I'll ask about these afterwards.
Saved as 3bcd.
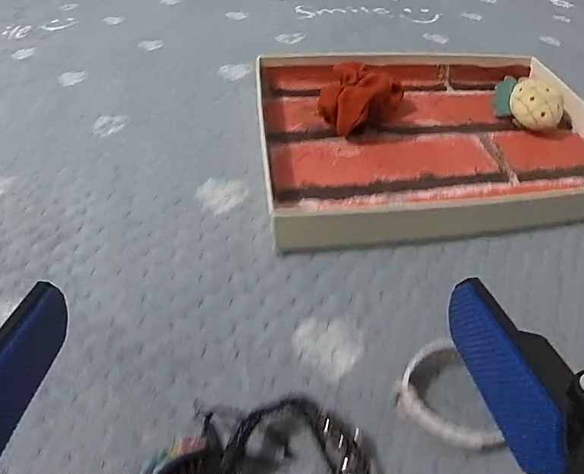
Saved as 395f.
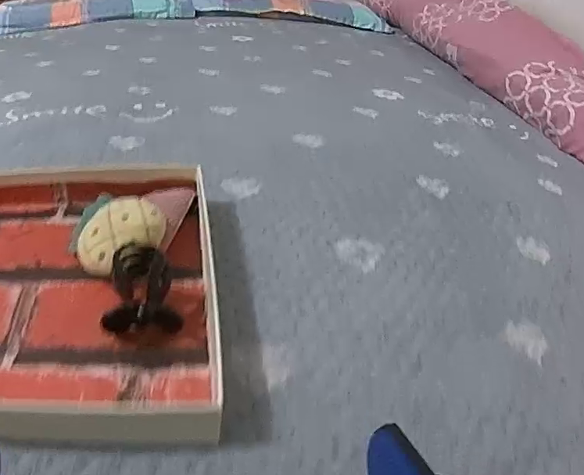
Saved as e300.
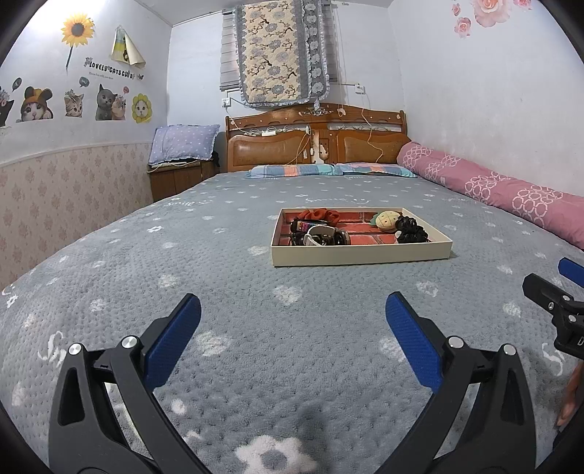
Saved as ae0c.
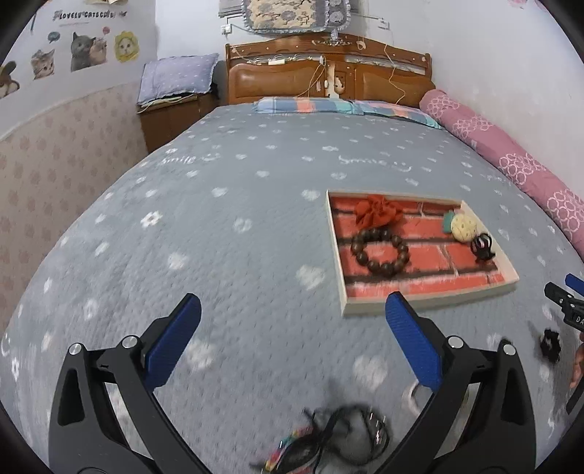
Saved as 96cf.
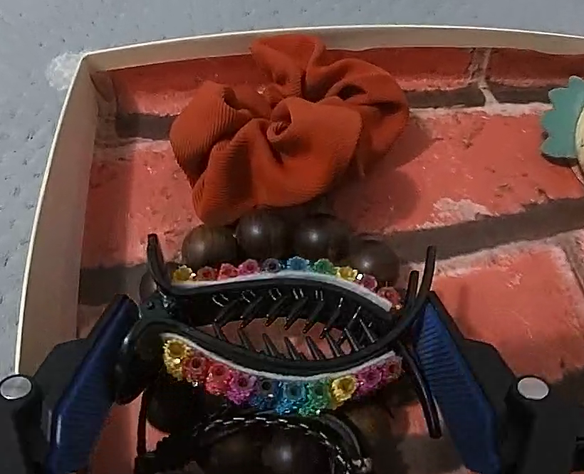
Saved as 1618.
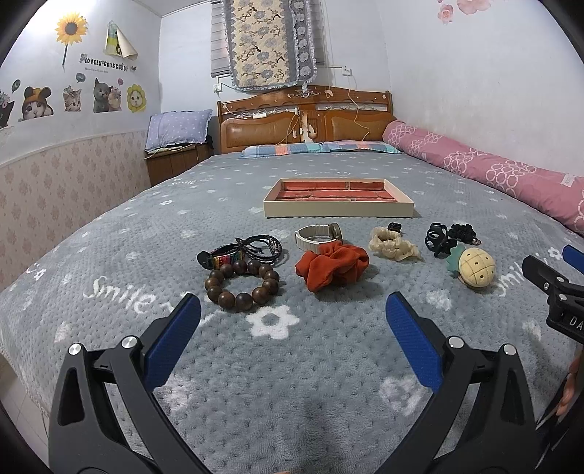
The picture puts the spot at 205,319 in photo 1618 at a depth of two hundred fourteen millimetres.
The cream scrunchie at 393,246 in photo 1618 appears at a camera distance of two hundred eighty-eight millimetres.
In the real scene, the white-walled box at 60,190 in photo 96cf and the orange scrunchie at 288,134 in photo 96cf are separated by eighty-six millimetres, point to point.
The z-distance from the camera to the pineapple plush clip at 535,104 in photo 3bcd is three hundred ninety-four millimetres.
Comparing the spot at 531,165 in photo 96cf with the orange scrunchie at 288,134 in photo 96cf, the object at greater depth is the spot at 531,165 in photo 96cf.
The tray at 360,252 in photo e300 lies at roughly three hundred forty-six millimetres from the camera.
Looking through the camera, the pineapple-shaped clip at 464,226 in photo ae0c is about three hundred twenty-nine millimetres away.
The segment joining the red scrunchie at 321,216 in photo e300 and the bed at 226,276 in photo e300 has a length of two hundred forty-four millimetres.
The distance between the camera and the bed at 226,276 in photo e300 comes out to three hundred thirty millimetres.
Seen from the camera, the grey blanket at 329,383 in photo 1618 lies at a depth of one hundred forty-seven millimetres.
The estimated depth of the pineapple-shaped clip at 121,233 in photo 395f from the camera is two hundred ninety-two millimetres.
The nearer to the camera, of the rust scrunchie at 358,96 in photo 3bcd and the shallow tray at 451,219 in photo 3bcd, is the shallow tray.
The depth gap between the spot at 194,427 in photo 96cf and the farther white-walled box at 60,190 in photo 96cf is forty millimetres.
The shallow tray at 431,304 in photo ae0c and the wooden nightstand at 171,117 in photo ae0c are one thousand eight hundred ninety-one millimetres apart.
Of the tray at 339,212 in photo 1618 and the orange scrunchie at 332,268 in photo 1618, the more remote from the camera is the tray.
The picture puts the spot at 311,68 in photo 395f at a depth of eight hundred sixty-nine millimetres.
